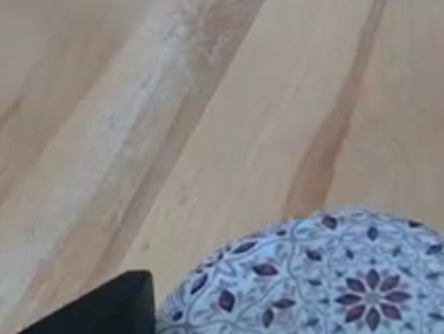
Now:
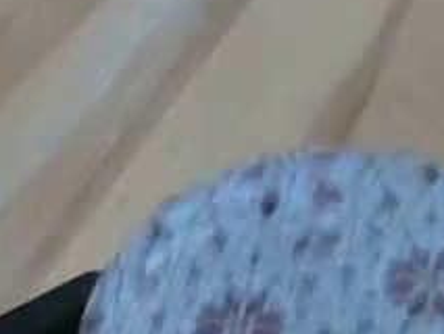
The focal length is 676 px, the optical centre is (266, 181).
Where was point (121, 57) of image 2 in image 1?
[126, 123]
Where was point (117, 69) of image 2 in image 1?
[124, 134]
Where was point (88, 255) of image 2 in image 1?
hidden
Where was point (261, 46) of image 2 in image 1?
[247, 100]
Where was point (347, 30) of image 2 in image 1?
[320, 76]
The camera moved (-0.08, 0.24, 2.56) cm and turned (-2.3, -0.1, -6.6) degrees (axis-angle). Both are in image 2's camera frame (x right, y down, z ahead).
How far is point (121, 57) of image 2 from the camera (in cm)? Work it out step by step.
Match in image 1: (126, 123)
Lens distortion: small
Without the rotation = (126, 123) rotated by (2.3, 0.1, 6.6) degrees = (136, 80)
Disparity in y = 80 − 57 = 23 px
Pixels from centre = 80 − 181 = -101 px
Depth = (focal length × move down − pixels from centre × move ahead) ÷ disparity = (676 × 0.24 − (-101) × 2.56) ÷ 23 = (162.24 − (-258.56)) ÷ 23 = 420.8 ÷ 23 = 18.3 cm
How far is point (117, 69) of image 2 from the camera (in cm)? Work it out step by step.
Match in image 1: (124, 134)
Lens distortion: small
Without the rotation = (124, 134) rotated by (2.3, 0.1, 6.6) degrees = (133, 91)
Disparity in y = 91 − 69 = 22 px
Pixels from centre = 91 − 181 = -90 px
Depth = (focal length × move down − pixels from centre × move ahead) ÷ disparity = (676 × 0.24 − (-90) × 2.56) ÷ 22 = (162.24 − (-230.4)) ÷ 22 = 392.64 ÷ 22 = 17.8 cm
